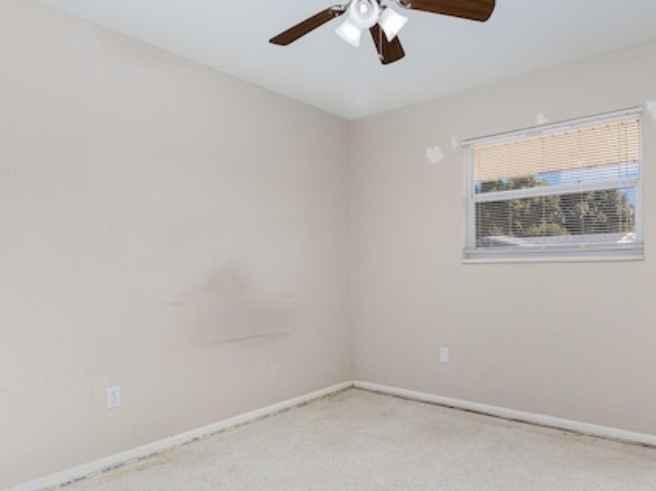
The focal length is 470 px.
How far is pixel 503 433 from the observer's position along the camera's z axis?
9.38 feet

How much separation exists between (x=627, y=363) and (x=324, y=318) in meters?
2.26

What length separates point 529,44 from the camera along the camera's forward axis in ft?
8.96

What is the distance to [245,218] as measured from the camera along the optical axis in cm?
344

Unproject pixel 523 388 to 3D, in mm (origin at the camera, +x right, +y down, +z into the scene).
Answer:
(1355, 990, 3101)

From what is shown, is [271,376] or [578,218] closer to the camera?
[578,218]

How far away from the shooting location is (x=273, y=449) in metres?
2.80

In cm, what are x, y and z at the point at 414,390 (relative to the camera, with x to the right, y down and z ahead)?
(71, 118, 374)

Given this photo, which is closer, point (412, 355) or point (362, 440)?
point (362, 440)

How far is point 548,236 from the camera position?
307 cm

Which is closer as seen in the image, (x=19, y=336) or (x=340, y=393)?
(x=19, y=336)

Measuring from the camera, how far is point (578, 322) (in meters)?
2.86

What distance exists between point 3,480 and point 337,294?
2.47m

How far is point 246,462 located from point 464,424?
1436 mm

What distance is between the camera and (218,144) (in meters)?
3.30

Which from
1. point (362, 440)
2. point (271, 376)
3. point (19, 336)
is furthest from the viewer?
point (271, 376)

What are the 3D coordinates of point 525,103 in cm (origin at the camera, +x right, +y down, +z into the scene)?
(136, -97, 316)

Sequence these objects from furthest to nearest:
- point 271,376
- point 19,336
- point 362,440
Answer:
1. point 271,376
2. point 362,440
3. point 19,336

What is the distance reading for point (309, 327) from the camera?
12.6 feet

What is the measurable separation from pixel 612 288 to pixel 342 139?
2.51 metres

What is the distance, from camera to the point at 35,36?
254 centimetres

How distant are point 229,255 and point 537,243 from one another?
6.95 ft

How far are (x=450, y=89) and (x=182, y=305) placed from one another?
2.42m
